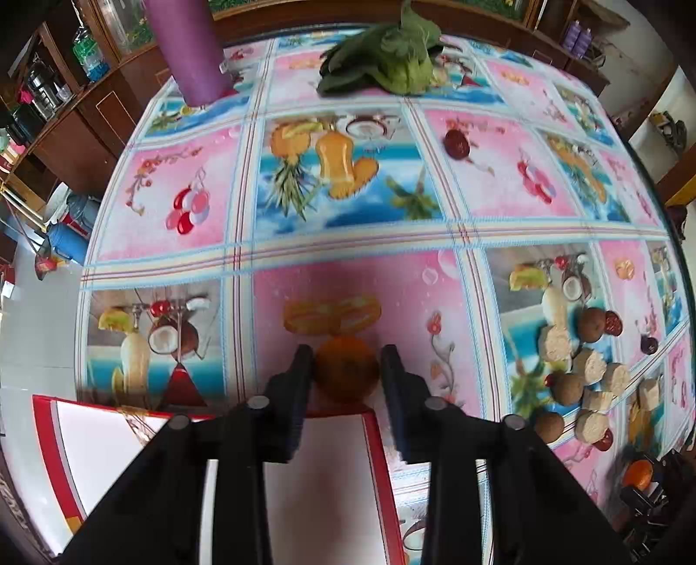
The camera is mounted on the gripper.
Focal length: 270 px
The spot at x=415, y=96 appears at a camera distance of 21 cm.
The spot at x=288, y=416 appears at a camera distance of 8 cm.
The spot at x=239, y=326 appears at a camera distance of 14 cm.
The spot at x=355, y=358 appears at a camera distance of 12 cm.
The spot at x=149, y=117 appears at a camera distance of 20 cm.
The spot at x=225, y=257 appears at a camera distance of 16 cm.
